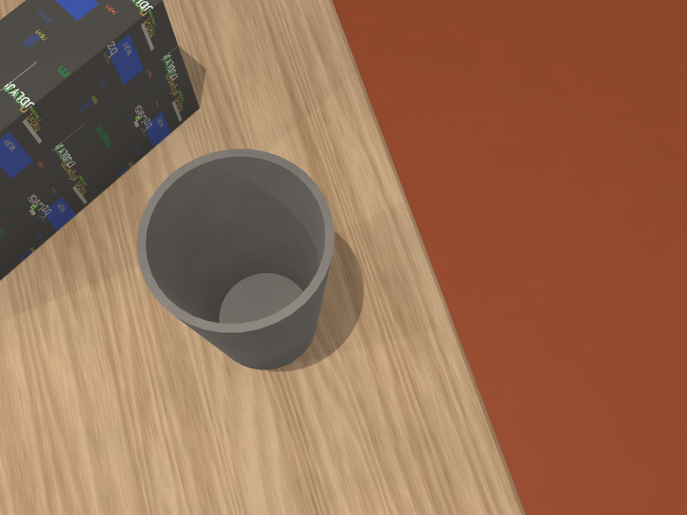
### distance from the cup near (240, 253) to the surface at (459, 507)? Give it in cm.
I get 14.0 centimetres.

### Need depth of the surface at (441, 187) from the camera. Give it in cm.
Around 140.9 centimetres.

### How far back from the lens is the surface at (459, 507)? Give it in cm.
34.8 centimetres, roughly.

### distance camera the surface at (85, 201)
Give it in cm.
Looks like 39.3 centimetres.

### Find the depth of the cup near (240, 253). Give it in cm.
Close to 35.8 centimetres.

